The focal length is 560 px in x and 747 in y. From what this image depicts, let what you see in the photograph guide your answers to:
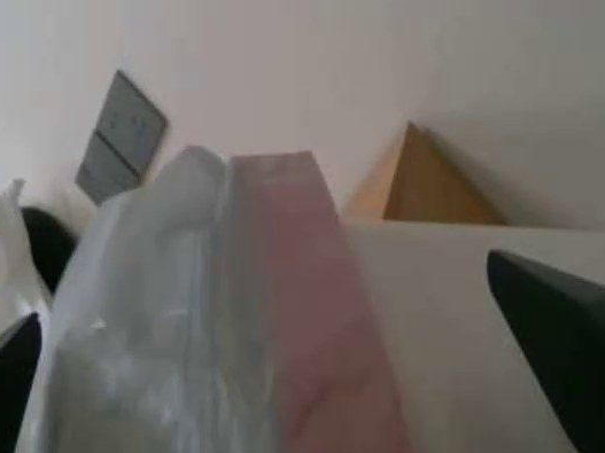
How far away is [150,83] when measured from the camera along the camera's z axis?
746mm

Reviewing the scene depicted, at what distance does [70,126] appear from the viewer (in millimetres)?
810

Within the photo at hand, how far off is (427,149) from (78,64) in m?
0.487

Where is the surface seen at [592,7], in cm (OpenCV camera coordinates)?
(27.6, -15.8, 57.2)

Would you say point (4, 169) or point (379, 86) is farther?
point (4, 169)

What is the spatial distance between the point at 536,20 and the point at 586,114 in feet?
0.297

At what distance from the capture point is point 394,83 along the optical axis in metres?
0.654

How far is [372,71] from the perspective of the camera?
656 mm

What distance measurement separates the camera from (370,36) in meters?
0.642

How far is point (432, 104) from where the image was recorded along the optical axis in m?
0.651

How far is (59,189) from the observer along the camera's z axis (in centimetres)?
86.3

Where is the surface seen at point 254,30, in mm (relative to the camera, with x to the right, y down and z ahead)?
(-60, -179, 678)

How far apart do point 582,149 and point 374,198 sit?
22.2cm

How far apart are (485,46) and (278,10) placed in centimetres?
22.9

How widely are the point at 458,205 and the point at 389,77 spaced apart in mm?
133

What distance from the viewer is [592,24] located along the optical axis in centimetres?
57.8

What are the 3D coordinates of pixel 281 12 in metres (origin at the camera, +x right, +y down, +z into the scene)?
(-0.026, -0.190, 0.659)

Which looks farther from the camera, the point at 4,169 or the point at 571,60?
the point at 4,169

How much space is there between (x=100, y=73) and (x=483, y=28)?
49.8 centimetres

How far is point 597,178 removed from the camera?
63.0cm

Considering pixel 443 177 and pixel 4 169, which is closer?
pixel 443 177
